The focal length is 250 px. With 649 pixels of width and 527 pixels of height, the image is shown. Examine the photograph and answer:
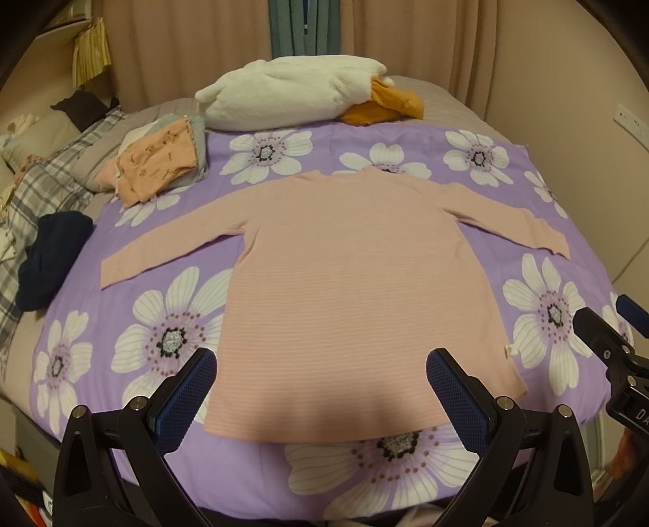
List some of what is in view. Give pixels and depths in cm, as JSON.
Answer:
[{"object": "pink shirt", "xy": [337, 292], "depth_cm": 32.4}]

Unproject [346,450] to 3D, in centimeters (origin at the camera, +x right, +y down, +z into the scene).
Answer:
(2.3, 17.4, 21.1)

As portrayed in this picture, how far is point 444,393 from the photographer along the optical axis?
0.286 ft

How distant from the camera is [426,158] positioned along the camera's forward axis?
0.563 metres

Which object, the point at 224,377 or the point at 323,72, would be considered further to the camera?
the point at 323,72

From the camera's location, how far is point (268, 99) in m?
0.485

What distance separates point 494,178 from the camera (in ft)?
1.719

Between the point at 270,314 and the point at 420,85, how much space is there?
1257mm

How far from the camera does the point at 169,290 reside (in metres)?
0.344

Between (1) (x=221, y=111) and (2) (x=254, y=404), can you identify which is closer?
(2) (x=254, y=404)

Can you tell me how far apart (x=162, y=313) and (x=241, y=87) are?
0.550 m

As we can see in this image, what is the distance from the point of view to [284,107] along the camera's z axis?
50.4 centimetres

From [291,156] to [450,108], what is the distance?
2.428 ft

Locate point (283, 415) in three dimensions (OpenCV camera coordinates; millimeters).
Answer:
(-42, 145, 235)

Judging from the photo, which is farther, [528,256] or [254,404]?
[528,256]

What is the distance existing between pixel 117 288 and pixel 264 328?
32.0 cm

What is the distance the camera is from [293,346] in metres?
0.285

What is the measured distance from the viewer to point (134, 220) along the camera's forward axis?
47.3cm
